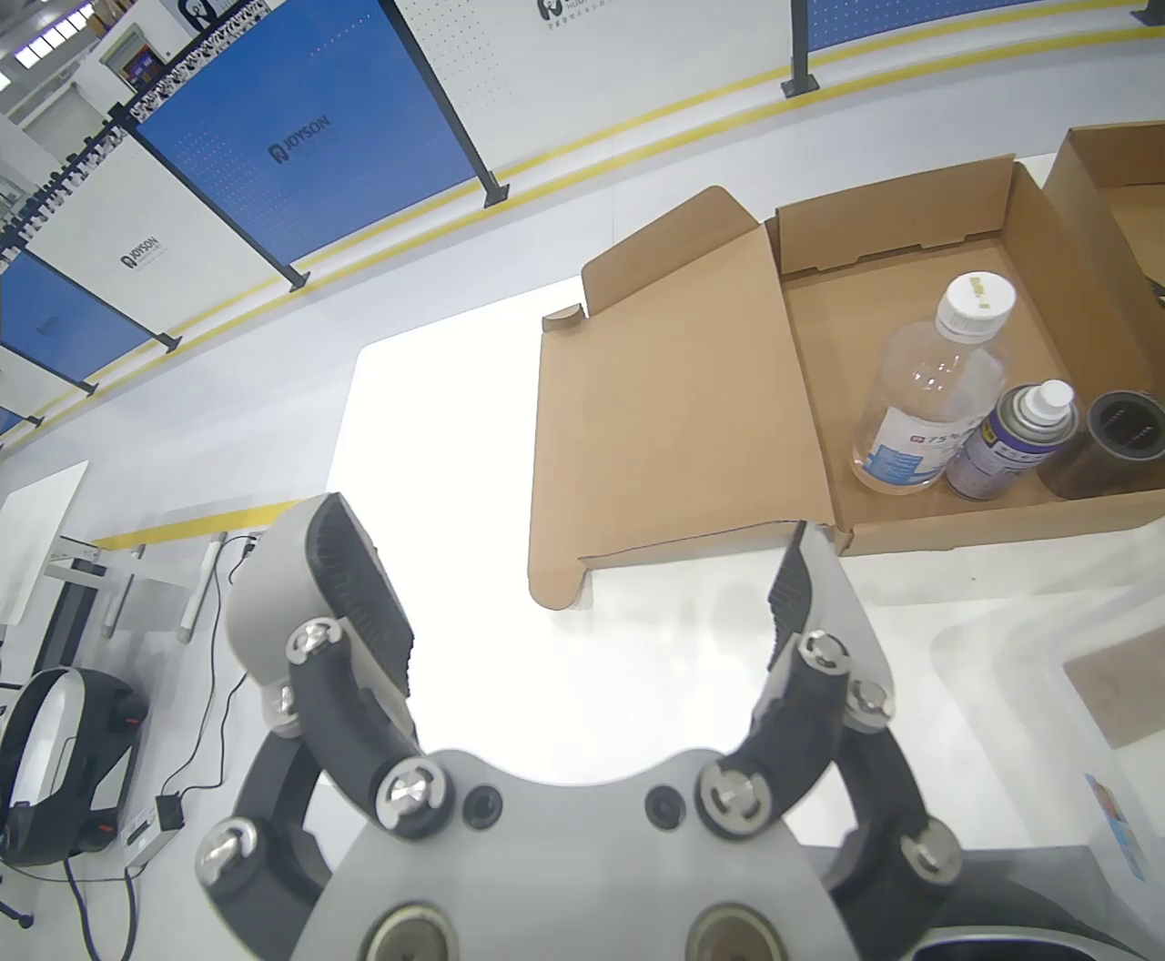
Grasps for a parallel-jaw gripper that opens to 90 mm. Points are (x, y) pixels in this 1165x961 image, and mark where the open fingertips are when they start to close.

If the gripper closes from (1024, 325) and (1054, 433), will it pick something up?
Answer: No

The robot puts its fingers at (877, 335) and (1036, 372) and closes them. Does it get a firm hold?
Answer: Yes

